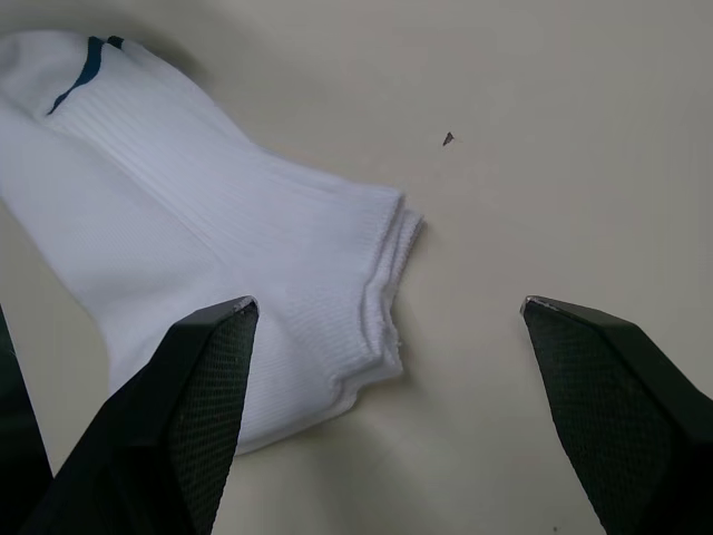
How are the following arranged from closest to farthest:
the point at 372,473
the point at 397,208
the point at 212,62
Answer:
the point at 372,473 → the point at 397,208 → the point at 212,62

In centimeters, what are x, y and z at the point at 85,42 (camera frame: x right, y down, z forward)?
(-13.2, -10.7, 20.8)

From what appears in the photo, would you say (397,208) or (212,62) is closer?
(397,208)

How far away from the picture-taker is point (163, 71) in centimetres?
19.7

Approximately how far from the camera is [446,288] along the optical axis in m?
0.131

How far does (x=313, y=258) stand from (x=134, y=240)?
66 millimetres

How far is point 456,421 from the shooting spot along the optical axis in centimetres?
11.2

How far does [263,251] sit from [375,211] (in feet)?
0.128

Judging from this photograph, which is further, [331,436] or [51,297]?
[51,297]

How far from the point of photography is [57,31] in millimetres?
213

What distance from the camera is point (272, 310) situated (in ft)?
0.430

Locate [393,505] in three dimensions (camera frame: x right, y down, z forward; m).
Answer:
(0.009, 0.059, 0.106)

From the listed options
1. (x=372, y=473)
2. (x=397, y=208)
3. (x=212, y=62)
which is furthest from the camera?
(x=212, y=62)

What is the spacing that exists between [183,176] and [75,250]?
0.150 ft

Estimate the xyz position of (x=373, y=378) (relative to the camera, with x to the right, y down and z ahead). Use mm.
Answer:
(5, 31, 119)

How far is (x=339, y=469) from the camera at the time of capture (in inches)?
4.40

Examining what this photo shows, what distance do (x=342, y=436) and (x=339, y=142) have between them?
103 mm

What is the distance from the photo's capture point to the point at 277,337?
12.6 cm

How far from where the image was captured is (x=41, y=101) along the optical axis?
7.70 inches

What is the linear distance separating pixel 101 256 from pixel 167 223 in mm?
25

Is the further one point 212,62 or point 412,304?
point 212,62

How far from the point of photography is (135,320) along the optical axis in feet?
0.461

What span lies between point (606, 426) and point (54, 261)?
17.2 cm
